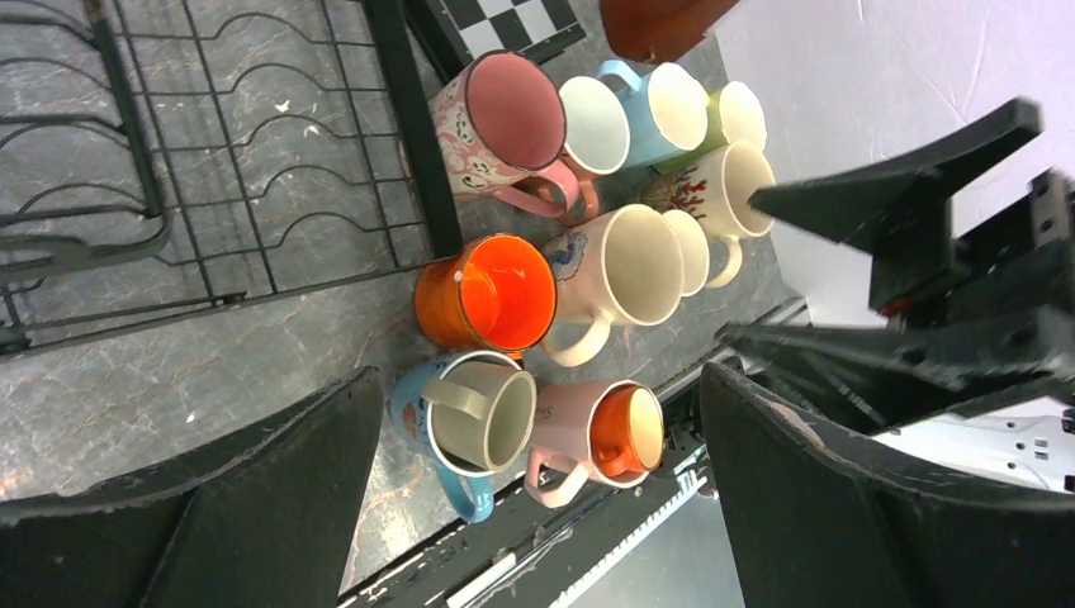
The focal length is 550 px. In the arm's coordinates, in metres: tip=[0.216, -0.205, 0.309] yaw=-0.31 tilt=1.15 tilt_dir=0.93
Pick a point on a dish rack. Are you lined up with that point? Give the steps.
Dish rack: at (211, 193)
Going straight down, the gripper lands at: (296, 385)
Gap right in the image ~ -0.062 m
Gap up in the image ~ 0.122 m
Image right, in the arm's axes = (cos(yaw), sin(yaw)) = (cos(-0.31), sin(-0.31)) = (0.952, -0.305)
Image up, in the arm's axes = (-sin(yaw), cos(yaw)) = (0.305, 0.952)
Move = gap right * image right + gap up * image up = -0.062 * (0.952, -0.305) + 0.122 * (0.305, 0.952) = (-0.022, 0.135) m
Goal = tip + move = (0.216, -0.205) + (-0.022, 0.135) = (0.194, -0.070) m
Distance to move = sqrt((-0.022)**2 + 0.135**2) = 0.137 m
Lined up (within 0.02 m)? 0.137 >= 0.02, so no
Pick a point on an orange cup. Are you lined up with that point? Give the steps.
Orange cup: at (483, 291)
Going straight down, the gripper lands at: (296, 385)
Gap right in the image ~ 0.143 m
Gap up in the image ~ 0.079 m
Image right, in the arm's axes = (cos(yaw), sin(yaw)) = (cos(-0.31), sin(-0.31)) = (0.952, -0.305)
Image up, in the arm's axes = (-sin(yaw), cos(yaw)) = (0.305, 0.952)
Move = gap right * image right + gap up * image up = 0.143 * (0.952, -0.305) + 0.079 * (0.305, 0.952) = (0.160, 0.032) m
Goal = tip + move = (0.216, -0.205) + (0.160, 0.032) = (0.376, -0.173) m
Distance to move = sqrt(0.160**2 + 0.032**2) = 0.163 m
Lined up (within 0.02 m)? 0.163 >= 0.02, so no
